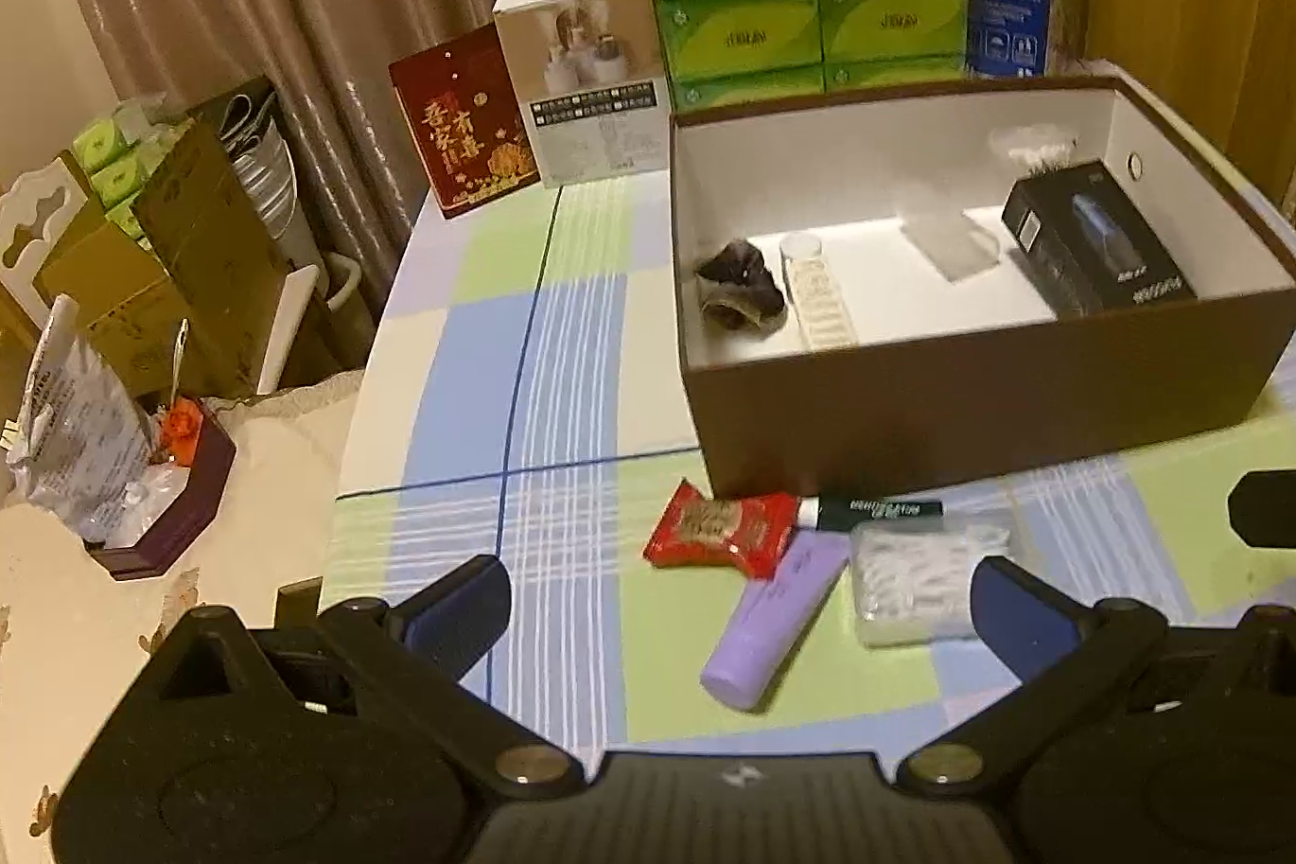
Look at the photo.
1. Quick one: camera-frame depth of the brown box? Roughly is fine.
The brown box sits about 13 inches away.
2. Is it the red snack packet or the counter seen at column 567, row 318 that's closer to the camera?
The red snack packet is nearer.
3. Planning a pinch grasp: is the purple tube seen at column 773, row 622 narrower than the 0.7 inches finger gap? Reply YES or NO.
NO
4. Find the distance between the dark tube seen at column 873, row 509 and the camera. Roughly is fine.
The camera is 14 inches from the dark tube seen at column 873, row 509.
